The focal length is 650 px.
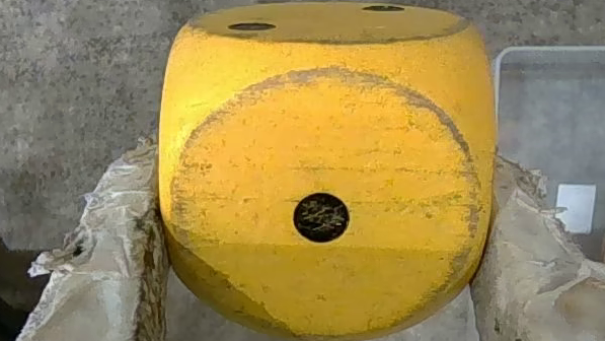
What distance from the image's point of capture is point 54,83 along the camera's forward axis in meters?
0.54

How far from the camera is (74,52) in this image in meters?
0.54

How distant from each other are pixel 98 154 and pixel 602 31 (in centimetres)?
42.5

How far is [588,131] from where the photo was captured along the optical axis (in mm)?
546

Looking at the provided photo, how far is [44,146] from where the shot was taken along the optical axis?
548 mm

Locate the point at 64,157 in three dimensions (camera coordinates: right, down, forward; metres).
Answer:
(-0.208, -0.011, 0.549)

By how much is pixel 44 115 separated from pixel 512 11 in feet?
1.30

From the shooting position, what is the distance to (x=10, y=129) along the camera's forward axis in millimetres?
546

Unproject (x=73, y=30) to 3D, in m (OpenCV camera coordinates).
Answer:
(-0.193, -0.116, 0.536)

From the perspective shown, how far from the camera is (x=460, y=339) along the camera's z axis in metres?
0.57

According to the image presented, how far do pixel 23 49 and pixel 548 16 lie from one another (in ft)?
1.41

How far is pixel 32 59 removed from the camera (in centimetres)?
53.8

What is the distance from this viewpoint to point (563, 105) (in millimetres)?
543

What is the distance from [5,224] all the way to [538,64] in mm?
471
